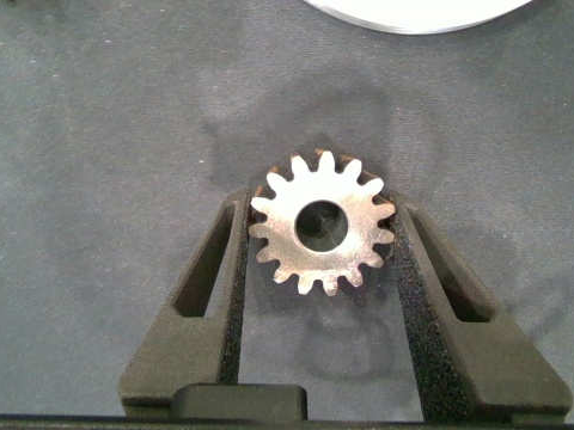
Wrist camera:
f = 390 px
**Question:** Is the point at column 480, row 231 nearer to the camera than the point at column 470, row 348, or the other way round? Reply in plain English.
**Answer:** The point at column 470, row 348 is the nearer one.

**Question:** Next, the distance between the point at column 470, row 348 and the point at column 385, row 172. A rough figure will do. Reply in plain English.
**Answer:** 3 inches or so.

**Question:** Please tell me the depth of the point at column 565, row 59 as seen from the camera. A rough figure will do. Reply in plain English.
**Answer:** I'd estimate 5 inches.

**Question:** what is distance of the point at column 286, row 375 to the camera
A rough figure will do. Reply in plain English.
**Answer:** The camera is 6 inches from the point at column 286, row 375.

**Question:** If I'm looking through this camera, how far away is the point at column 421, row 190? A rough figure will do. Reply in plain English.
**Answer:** It's roughly 5 inches from the lens.

